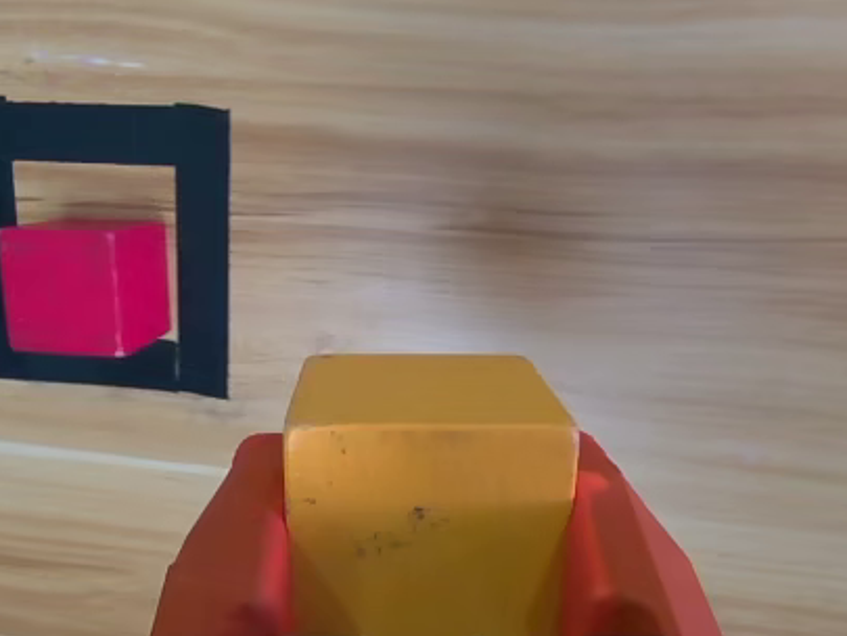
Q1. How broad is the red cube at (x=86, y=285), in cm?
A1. 5.5 centimetres.

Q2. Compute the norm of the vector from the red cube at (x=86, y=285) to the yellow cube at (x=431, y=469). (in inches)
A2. 7.3 inches.

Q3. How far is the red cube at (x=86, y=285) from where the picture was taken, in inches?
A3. 10.3 inches.

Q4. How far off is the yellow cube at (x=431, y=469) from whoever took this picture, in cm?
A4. 11.5 centimetres.

